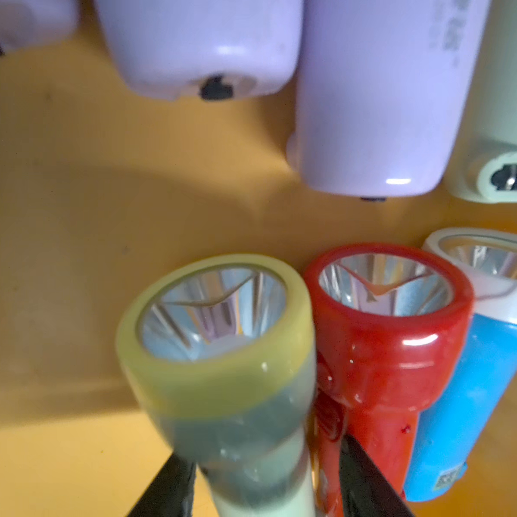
Question: If you covered the half of the photo that does show the red flashlight, which half would stay visible, right or left?
Answer: left

Question: If this picture were projected onto a translucent screen, which side would the red flashlight be on for someone watching from behind it: right or left?
Answer: left

